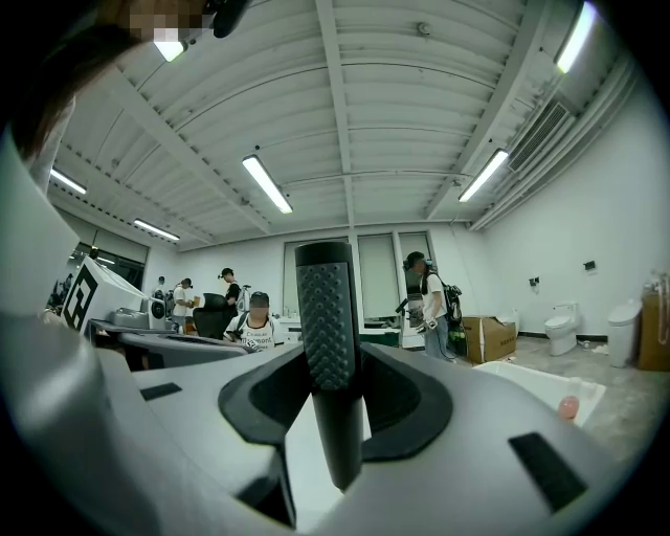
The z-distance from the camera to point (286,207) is 2.44 m.
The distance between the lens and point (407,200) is 2.88 m.
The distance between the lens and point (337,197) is 2.76 m.
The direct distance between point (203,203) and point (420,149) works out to 3.86 m.
